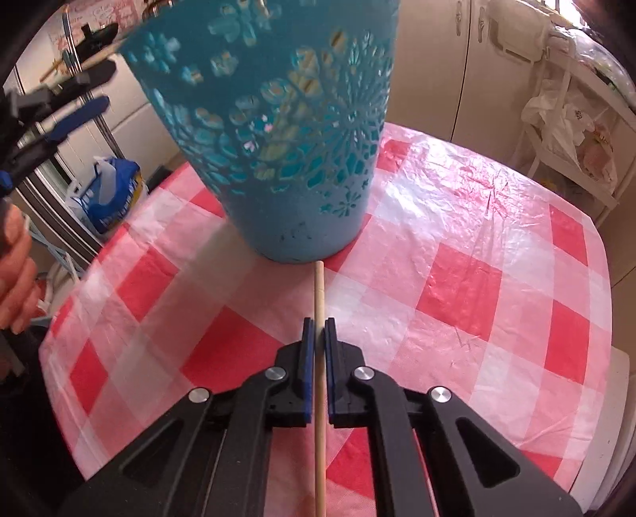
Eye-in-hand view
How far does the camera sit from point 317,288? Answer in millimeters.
145 millimeters
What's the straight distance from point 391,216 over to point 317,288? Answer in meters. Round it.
0.09 meters
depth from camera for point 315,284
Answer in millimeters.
148 millimeters
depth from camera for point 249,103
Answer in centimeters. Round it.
6 centimeters
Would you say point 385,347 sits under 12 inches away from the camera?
yes
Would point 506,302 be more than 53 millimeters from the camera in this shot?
yes
